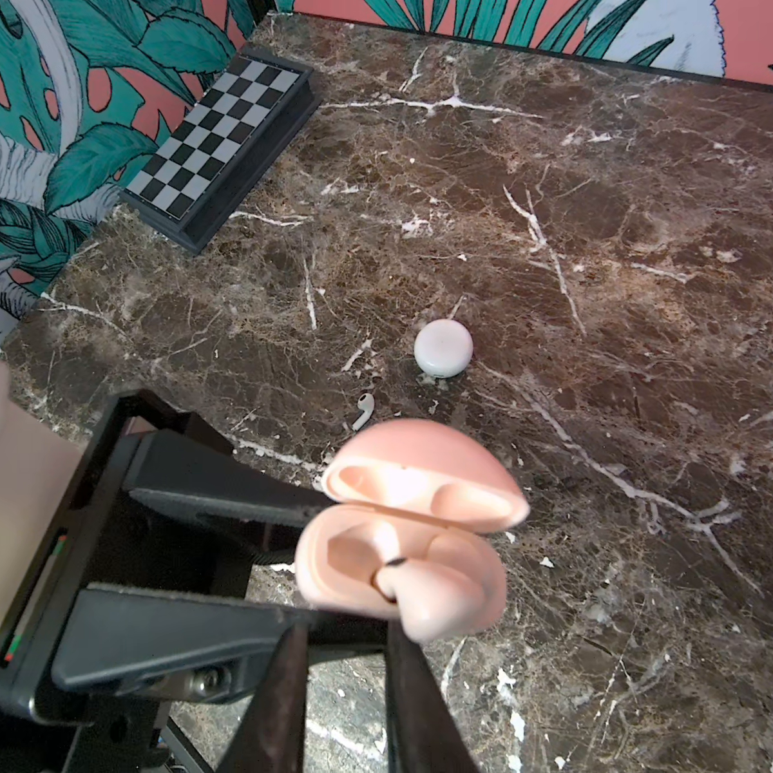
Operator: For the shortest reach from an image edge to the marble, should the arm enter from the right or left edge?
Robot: right
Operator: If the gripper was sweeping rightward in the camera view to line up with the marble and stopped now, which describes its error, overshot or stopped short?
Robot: stopped short
